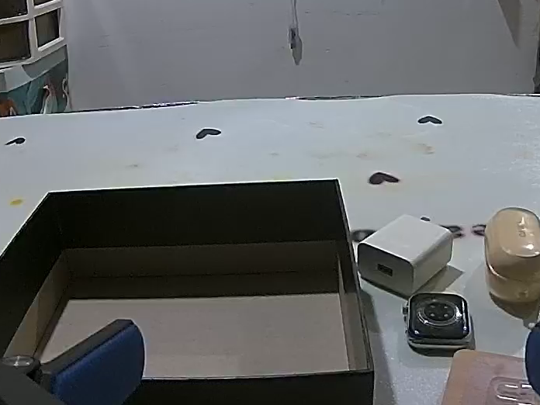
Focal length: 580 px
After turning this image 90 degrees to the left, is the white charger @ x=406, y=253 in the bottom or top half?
top
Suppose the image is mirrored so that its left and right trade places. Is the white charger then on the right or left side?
left
